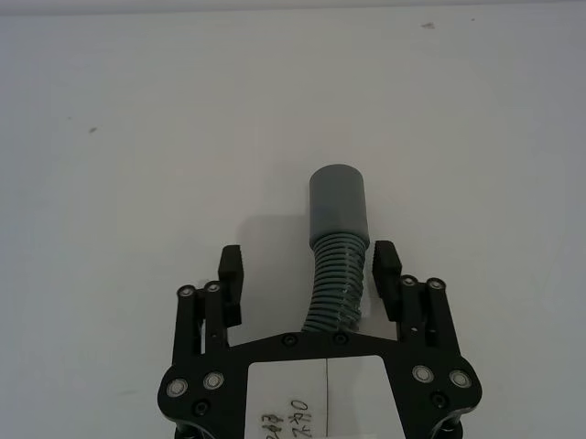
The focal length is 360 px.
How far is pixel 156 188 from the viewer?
230 mm

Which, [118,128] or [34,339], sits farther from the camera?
[118,128]

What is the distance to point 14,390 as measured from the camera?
18.8 centimetres

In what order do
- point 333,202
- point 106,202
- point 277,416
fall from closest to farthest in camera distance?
point 277,416 < point 333,202 < point 106,202

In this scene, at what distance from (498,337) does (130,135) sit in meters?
0.255

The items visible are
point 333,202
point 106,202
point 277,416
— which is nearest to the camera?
point 277,416

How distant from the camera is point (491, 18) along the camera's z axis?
28.1 centimetres

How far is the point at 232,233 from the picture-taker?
8.31 inches

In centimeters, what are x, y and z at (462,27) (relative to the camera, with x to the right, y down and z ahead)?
(13.2, -14.8, 27.5)

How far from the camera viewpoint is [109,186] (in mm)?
234

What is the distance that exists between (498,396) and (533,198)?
0.368ft

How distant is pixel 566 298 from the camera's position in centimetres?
18.2

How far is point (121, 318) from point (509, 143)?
25.3cm

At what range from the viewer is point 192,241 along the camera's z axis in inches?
8.33

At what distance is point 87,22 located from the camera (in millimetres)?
318

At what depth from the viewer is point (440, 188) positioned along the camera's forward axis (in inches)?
8.47

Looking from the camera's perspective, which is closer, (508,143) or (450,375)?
(450,375)

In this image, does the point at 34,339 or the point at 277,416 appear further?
the point at 34,339

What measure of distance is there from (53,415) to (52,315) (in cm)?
5.2

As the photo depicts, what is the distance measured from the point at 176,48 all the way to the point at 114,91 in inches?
2.30

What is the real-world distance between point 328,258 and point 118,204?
143 mm

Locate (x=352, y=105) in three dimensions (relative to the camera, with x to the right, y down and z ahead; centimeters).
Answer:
(4.1, -7.7, 24.3)

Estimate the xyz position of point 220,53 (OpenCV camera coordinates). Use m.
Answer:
(-0.055, -0.129, 0.277)
